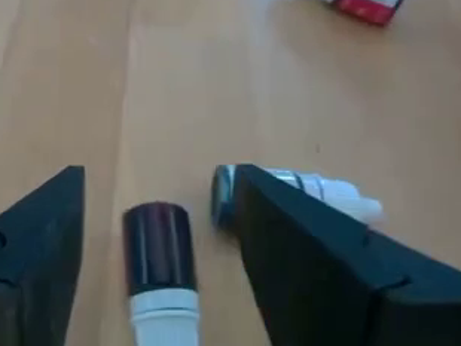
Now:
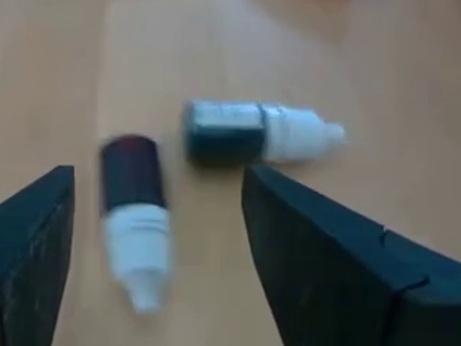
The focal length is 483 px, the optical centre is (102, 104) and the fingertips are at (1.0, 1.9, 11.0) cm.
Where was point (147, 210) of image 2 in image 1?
[178, 294]
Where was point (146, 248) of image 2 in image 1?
[178, 340]
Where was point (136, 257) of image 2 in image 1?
out of view
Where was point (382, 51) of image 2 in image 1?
[420, 107]
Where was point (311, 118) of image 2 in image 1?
[349, 191]
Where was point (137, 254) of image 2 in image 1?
out of view
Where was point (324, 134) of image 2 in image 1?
[362, 210]
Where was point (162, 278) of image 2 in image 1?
out of view
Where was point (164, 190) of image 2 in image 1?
[194, 270]
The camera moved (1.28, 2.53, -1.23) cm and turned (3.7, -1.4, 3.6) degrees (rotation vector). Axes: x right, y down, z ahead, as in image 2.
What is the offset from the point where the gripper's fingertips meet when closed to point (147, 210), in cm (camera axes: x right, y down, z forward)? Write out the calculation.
In image 1: (178, 294)
Lens distortion: small
Without the rotation = (178, 294) rotated by (-3.7, 1.4, -3.6) degrees = (206, 326)
Disparity in y = 326 − 210 = 116 px
Pixels from centre = 326 − 104 = 222 px
Depth = (focal length × move down − pixels from centre × move ahead) ÷ disparity = (483 × 2.53 − 222 × (-1.23)) ÷ 116 = (1221.99 − (-273.06)) ÷ 116 = 1495.05 ÷ 116 = 12.9 cm
Right of the camera = (x − centre x) × depth ÷ focal length = (147 − 102) × 12.9 ÷ 483 = 1.2 cm
Down from the camera = (y − centre y) × depth ÷ focal length = (210 − 104) × 12.9 ÷ 483 = 2.8 cm
Offset = (right, down, depth) − fingertips = (1.2, 2.8, 12.9) − (1.0, 1.9, 11.0) = (0.2, 0.9, 1.9) cm
Would closing now pinch that exact spot? maybe
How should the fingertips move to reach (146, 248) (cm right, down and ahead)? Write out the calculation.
In image 1: (178, 340)
Lens distortion: small
Without the rotation = (178, 340) rotated by (-3.7, 1.4, -3.6) degrees = (209, 375)
Disparity in y = 375 − 248 = 127 px
Pixels from centre = 375 − 104 = 271 px
Depth = (focal length × move down − pixels from centre × move ahead) ÷ disparity = (483 × 2.53 − 271 × (-1.23)) ÷ 127 = (1221.99 − (-333.33)) ÷ 127 = 1555.32 ÷ 127 = 12.2 cm
Right of the camera = (x − centre x) × depth ÷ focal length = (146 − 102) × 12.2 ÷ 483 = 1.1 cm
Down from the camera = (y − centre y) × depth ÷ focal length = (248 − 104) × 12.2 ÷ 483 = 3.6 cm
Offset = (right, down, depth) − fingertips = (1.1, 3.6, 12.2) − (1.0, 1.9, 11.0) = (0.1, 1.7, 1.2) cm
Would closing now pinch that exact spot? no
